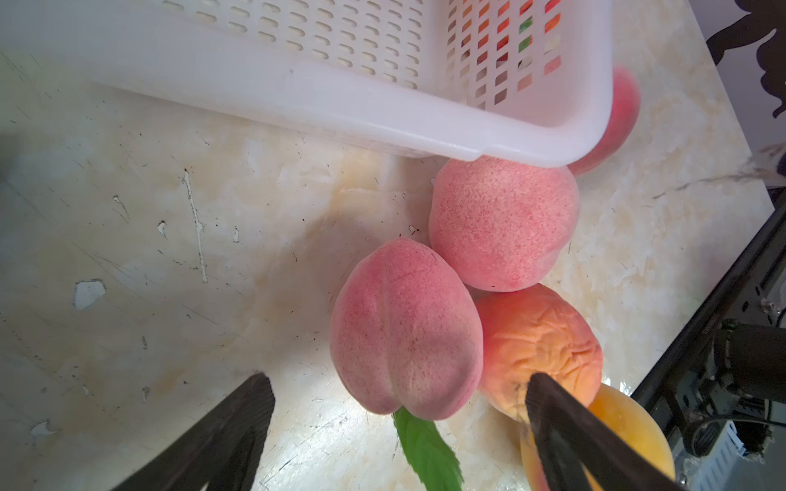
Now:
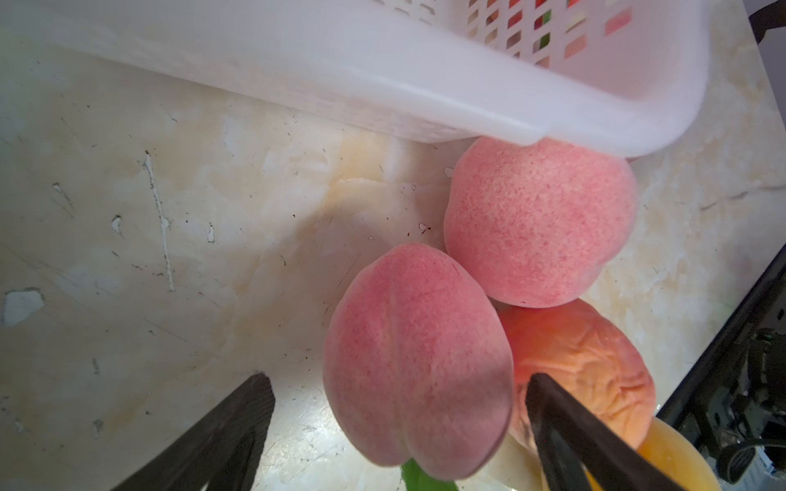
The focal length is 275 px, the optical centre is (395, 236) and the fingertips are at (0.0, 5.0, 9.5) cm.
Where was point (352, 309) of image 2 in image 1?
[352, 289]
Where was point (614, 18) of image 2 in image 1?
[550, 62]
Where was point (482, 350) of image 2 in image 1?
[452, 316]
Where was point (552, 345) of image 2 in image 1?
[517, 321]
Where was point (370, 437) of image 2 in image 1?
[368, 386]
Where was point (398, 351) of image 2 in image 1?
[388, 318]
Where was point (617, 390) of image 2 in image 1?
[568, 355]
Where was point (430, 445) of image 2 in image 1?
[414, 387]
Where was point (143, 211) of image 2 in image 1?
[182, 217]
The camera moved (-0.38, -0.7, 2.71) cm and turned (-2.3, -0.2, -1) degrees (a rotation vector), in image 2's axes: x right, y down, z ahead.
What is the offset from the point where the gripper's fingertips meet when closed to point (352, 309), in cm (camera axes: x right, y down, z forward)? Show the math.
In image 1: (352, 289)
Lens distortion: small
Corrected for the turn = (352, 289) rotated by (2.3, 0.2, 1) degrees = (352, 277)
Disparity in y = 277 - 309 = -32 px
Pixels from centre = 277 - 236 = 41 px
Depth = (focal length * move down - pixels from centre * move ahead) / disparity = (275 * (-0.7) - 41 * 2.71) / (-32) = (-192.5 - 111.11) / (-32) = -303.61 / (-32) = 9.5 cm
Right of the camera = (x - centre x) * depth / focal length = (352 - 395) * 9.5 / 275 = -1.5 cm
Down from the camera = (y - centre y) * depth / focal length = (309 - 236) * 9.5 / 275 = 2.5 cm
Offset = (right, down, depth) - fingertips = (-1.5, 2.5, 9.5) - (0.0, 5.0, 9.5) = (-1.5, -2.5, 0.0) cm
Would closing now pinch that exact spot? no
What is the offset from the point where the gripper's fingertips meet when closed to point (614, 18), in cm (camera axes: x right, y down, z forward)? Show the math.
In image 1: (550, 62)
Lens distortion: small
Corrected for the turn = (550, 62) rotated by (2.3, 0.2, 1) degrees = (559, 49)
Disparity in x = 559 - 614 = -55 px
Pixels from centre = 559 - 395 = 164 px
Depth = (focal length * move right - pixels from centre * move ahead) / disparity = (275 * (-0.38) - 164 * 2.71) / (-55) = (-104.5 - 444.44) / (-55) = -548.94 / (-55) = 10.0 cm
Right of the camera ~ 8.0 cm
Down from the camera ~ -7.4 cm
Offset = (right, down, depth) - fingertips = (8.0, -7.4, 10.0) - (0.0, 5.0, 9.5) = (8.0, -12.4, 0.5) cm
Would closing now pinch that exact spot? no
